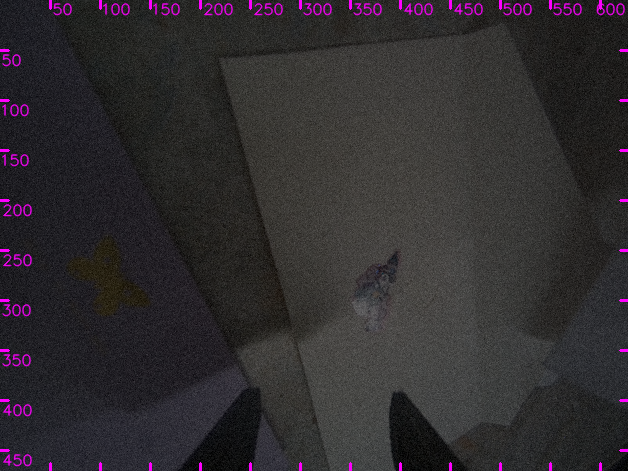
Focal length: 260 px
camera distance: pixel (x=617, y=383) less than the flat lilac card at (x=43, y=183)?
Nope.
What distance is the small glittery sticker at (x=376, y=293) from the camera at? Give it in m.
It's 0.129 meters away.
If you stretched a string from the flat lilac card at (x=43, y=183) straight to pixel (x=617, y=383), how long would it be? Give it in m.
About 0.233 meters, straight-line.
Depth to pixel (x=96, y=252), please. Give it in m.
It's 0.092 meters away.
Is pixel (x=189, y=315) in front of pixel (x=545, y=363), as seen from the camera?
Yep.
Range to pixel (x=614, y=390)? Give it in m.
The camera is 0.109 meters from pixel (x=614, y=390).
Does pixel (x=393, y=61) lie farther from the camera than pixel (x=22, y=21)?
Yep.
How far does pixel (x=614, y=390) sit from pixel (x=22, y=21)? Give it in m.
Looks like 0.251 meters.
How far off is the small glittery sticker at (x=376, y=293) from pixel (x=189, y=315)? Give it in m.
They're about 0.084 meters apart.
